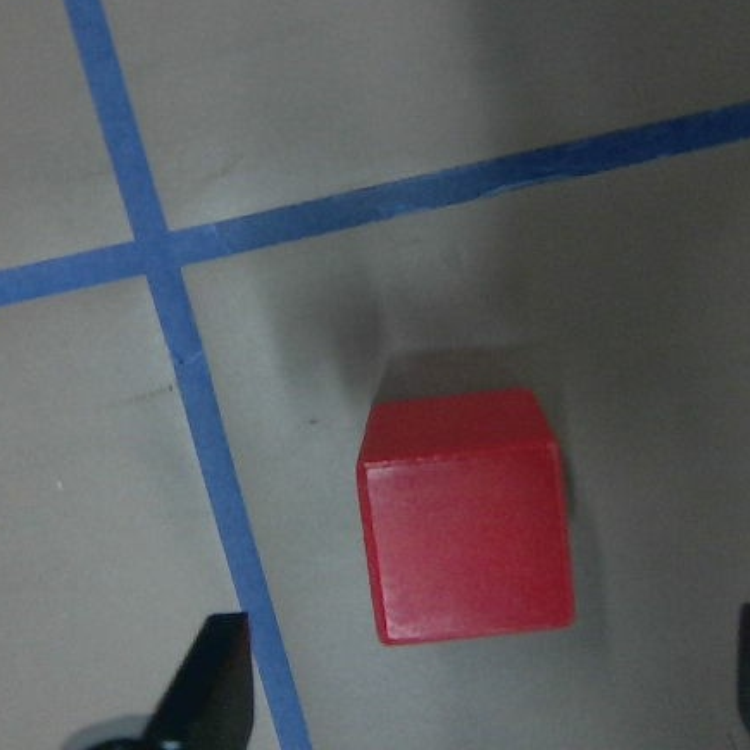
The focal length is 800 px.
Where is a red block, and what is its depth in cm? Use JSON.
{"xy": [459, 473], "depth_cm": 18.9}
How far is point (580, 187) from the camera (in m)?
0.222
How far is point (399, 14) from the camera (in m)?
0.213
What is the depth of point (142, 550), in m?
0.243
